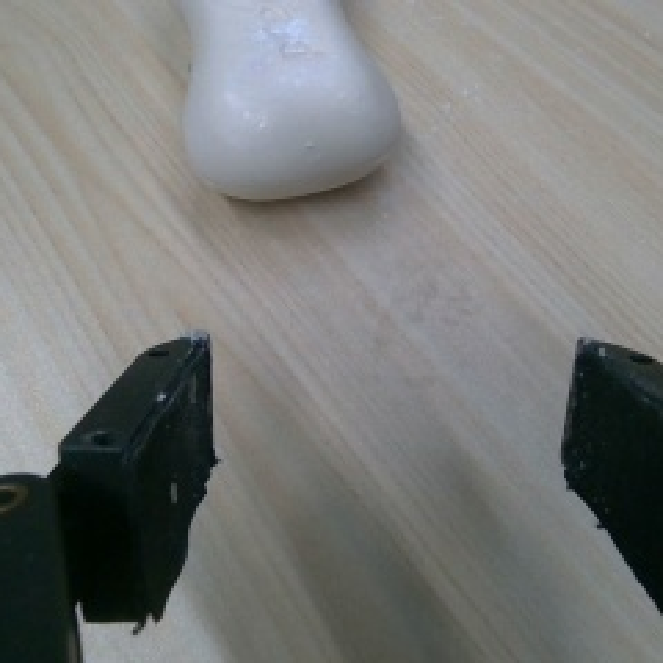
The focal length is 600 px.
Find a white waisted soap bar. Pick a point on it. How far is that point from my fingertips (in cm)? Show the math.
Where the fingertips would meet: pixel (378, 366), depth ≈ 11.2 cm
White waisted soap bar: pixel (294, 114), depth ≈ 13.1 cm
Forward = object depth − fingertip depth = 13.1 − 11.2 = 1.9 cm
Right of the fingertips ≈ -1.7 cm
Down from the fingertips ≈ -5.4 cm
Straight-line distance = √(forward² + right² + down²) = √(1.9² + (-1.7)² + (-5.4)²) = 6.0 cm
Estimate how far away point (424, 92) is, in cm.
17.0
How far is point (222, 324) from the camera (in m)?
0.144
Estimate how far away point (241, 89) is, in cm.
13.2
